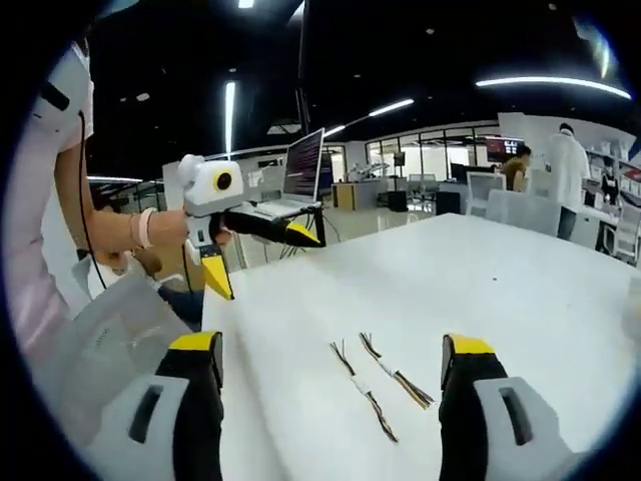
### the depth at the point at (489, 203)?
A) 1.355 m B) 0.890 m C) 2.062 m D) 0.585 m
B)

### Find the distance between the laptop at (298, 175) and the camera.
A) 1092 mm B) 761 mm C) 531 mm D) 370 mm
B)

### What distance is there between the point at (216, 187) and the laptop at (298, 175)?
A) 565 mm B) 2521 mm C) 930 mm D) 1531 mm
A)

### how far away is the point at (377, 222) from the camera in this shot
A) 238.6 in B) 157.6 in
B)

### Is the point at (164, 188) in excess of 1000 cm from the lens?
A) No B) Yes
A)

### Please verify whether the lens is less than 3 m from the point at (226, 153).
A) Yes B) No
B)

